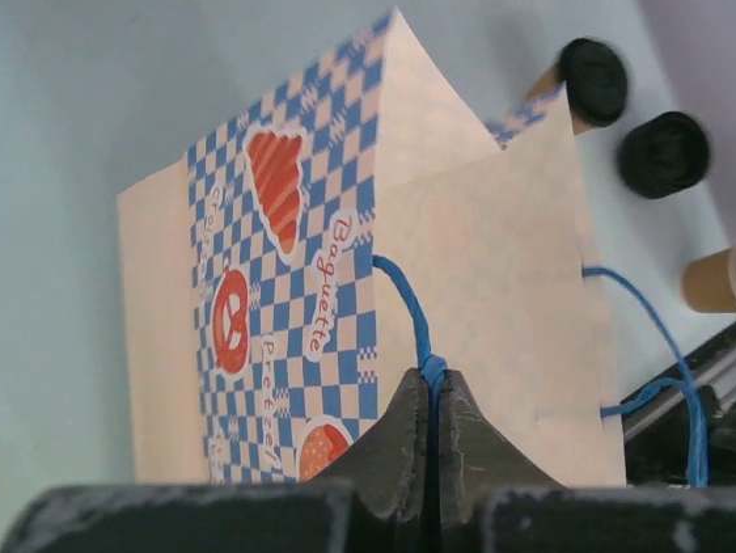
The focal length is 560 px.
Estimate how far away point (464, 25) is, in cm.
59.9
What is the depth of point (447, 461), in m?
0.086
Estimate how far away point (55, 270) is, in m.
0.408
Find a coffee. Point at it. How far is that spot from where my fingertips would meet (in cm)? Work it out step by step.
Where the fingertips would meet: at (435, 378), depth: about 14.9 cm
Coffee: at (591, 80), depth: about 53.3 cm
Ahead = object depth - fingertip depth = 53.3 - 14.9 = 38.4 cm
Right of the fingertips: about 14.4 cm
Down from the fingertips: about -23.7 cm
Total distance = sqrt(ahead^2 + right^2 + down^2) = sqrt(38.4^2 + 14.4^2 + (-23.7)^2) = 47.4 cm
